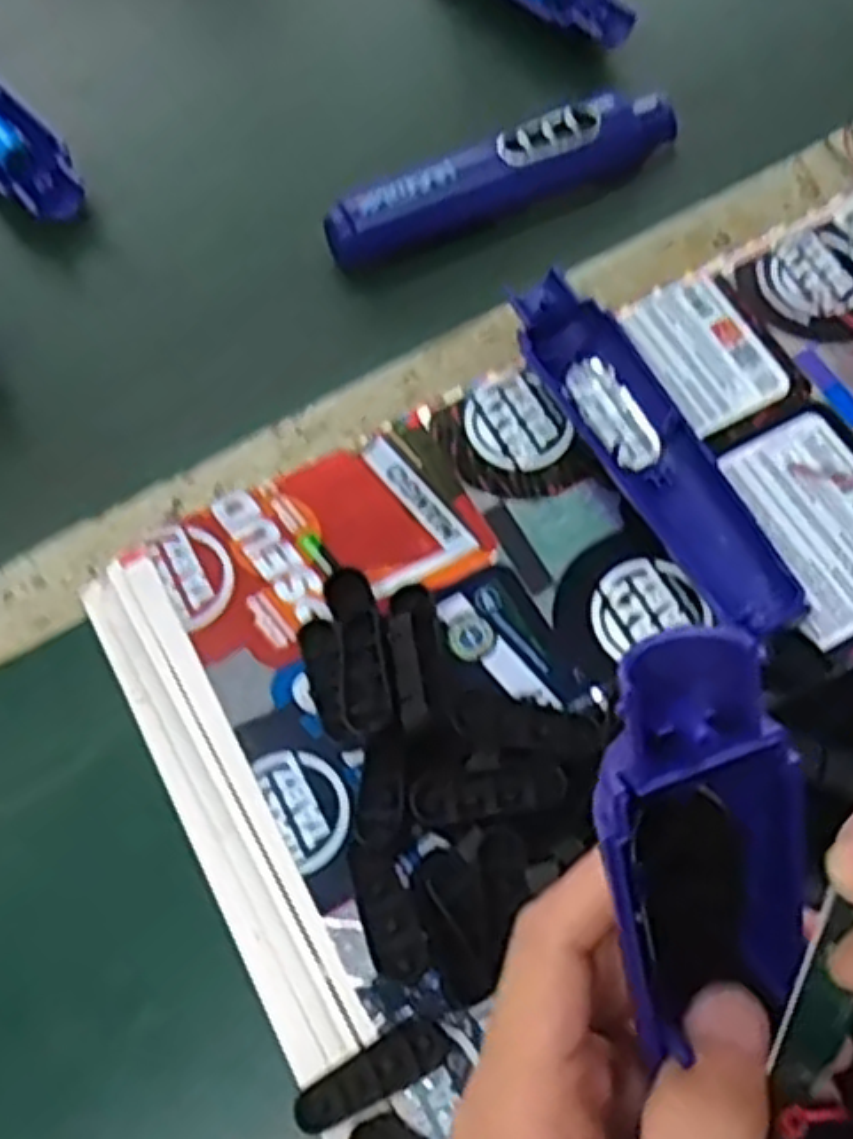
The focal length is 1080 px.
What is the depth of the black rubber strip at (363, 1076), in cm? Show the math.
Edges: (298, 1127), (443, 1030)
True size ≈ 5.2 cm
Size in pixels = √((443 - 298)² + (1127 - 1030)²) = 174 px
Depth = focal length · true size / size in pixels = 1080 · 5.2 / 174 = 32.3 cm
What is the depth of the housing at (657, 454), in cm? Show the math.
Edges: (532, 289), (782, 629)
True size ≈ 16.0 cm
Size in pixels = √((782 - 532)² + (629 - 289)²) = 422 px
Depth = focal length · true size / size in pixels = 1080 · 16.0 / 422 = 40.9 cm
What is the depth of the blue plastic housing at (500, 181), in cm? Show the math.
Edges: (326, 237), (674, 110)
True size ≈ 16.7 cm
Size in pixels = √((674 - 326)² + (237 - 110)²) = 370 px
Depth = focal length · true size / size in pixels = 1080 · 16.7 / 370 = 48.7 cm
